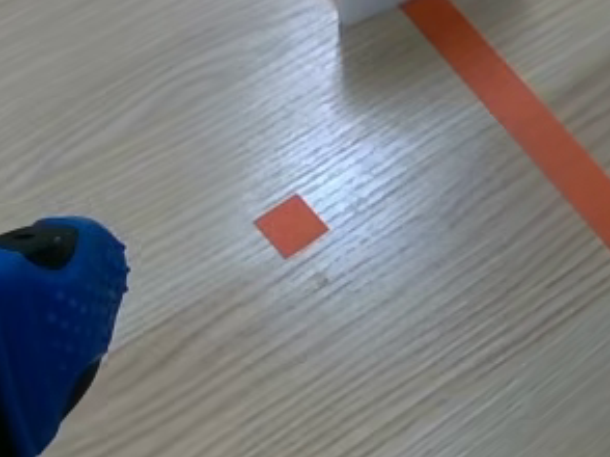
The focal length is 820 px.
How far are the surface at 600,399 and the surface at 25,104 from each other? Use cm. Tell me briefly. About 24.1 centimeters apart.
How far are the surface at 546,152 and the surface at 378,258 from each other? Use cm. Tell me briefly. About 7.7 centimeters apart.
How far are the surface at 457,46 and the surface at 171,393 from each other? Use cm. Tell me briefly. About 17.3 centimeters apart.
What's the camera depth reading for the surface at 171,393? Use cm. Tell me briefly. The surface at 171,393 sits about 28.0 centimeters away.
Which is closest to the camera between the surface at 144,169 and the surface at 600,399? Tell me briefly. I'd say the surface at 600,399.
